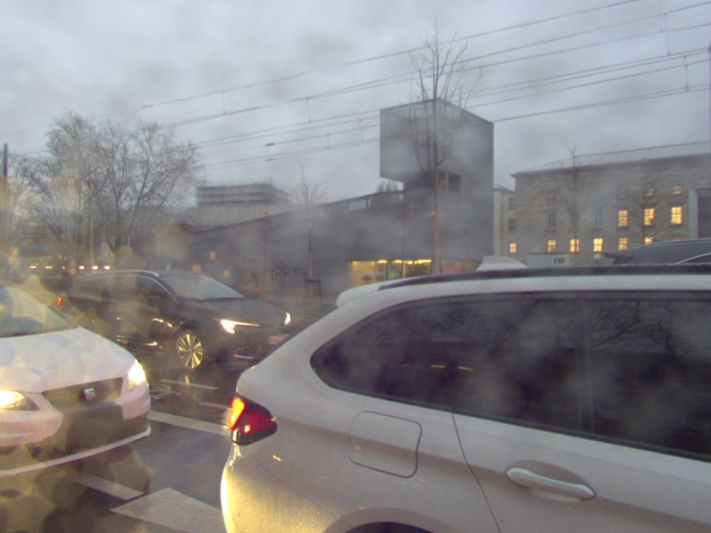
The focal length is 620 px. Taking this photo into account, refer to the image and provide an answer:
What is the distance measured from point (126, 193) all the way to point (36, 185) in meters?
10.5

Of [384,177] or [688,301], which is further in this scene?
[384,177]

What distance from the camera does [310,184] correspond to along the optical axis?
25977 mm

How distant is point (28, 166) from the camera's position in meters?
68.6

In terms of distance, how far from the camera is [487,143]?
50719 millimetres

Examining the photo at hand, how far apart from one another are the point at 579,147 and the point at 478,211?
2794cm

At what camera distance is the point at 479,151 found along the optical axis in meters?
49.2

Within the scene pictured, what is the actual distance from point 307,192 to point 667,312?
24564 millimetres

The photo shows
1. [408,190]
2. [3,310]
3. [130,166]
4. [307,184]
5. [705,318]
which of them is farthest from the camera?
[130,166]

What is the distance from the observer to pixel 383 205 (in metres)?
45.9

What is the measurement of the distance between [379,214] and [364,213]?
1313 millimetres

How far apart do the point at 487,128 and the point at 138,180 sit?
130 feet

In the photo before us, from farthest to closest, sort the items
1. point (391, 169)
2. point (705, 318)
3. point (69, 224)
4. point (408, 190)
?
1. point (69, 224)
2. point (408, 190)
3. point (391, 169)
4. point (705, 318)

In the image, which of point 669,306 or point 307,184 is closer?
point 669,306

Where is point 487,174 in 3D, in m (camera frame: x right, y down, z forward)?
(10.09, -7.04, 50.52)

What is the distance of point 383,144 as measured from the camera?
46050 mm

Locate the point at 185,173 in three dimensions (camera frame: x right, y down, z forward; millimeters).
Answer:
(-21446, -11449, 75870)

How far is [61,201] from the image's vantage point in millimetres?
61668

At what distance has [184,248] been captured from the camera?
5827 cm

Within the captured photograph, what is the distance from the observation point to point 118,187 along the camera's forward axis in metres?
67.6

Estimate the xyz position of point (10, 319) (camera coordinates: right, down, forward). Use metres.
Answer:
(-3.43, 0.52, 5.75)

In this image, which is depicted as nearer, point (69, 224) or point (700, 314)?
point (700, 314)

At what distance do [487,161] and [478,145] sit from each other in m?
1.87
